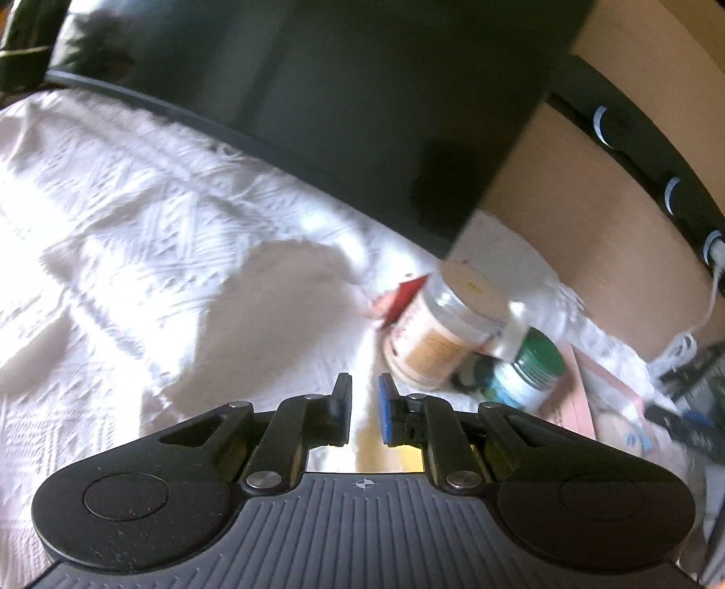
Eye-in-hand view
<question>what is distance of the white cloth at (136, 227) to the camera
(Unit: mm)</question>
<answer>227 millimetres</answer>
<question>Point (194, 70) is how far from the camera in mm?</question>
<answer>282 millimetres</answer>
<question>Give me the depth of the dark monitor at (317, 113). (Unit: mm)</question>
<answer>290 millimetres</answer>
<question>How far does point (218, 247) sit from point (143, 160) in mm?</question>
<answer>158 millimetres</answer>
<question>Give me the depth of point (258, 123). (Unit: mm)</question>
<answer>304 millimetres</answer>
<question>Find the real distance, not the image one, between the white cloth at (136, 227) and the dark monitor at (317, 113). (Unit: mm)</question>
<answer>194 millimetres</answer>
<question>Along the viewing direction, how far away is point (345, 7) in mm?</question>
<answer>232 millimetres</answer>
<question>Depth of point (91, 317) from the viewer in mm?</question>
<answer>184 millimetres</answer>
